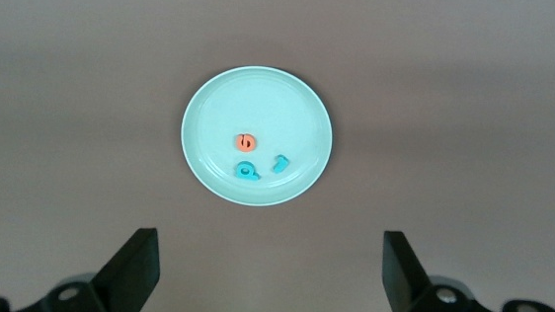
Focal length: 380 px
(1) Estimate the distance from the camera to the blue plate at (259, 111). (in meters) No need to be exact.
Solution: roughly 0.52 m
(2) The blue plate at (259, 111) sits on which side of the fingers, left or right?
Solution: left
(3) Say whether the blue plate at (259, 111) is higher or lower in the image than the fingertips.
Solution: higher
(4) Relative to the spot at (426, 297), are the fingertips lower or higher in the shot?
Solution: higher
